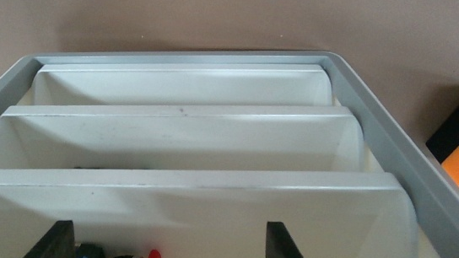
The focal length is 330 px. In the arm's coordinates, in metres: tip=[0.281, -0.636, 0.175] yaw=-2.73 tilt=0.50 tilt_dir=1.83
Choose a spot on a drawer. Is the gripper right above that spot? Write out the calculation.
Drawer: pixel (173, 206)
Spot straight below the gripper: (177, 200)
Gap right in the image ≈ -0.002 m
Gap up in the image ≈ -0.005 m
Image right, in the arm's axes = (cos(yaw), sin(yaw)) = (cos(-2.73), sin(-2.73)) = (-0.916, -0.400)
Image up, in the arm's axes = (-sin(yaw), cos(yaw)) = (0.400, -0.916)
Move = gap right · image right + gap up · image up = -0.002 · (-0.916, -0.400) + (-0.005) · (0.400, -0.916) = (0.000, 0.005) m
Goal = tip + move = (0.281, -0.636) + (0.000, 0.005) = (0.281, -0.631) m
Length of the move = √(0.000² + 0.005²) = 0.005 m
Lined up (within 0.02 m)? 0.005 < 0.02, so yes
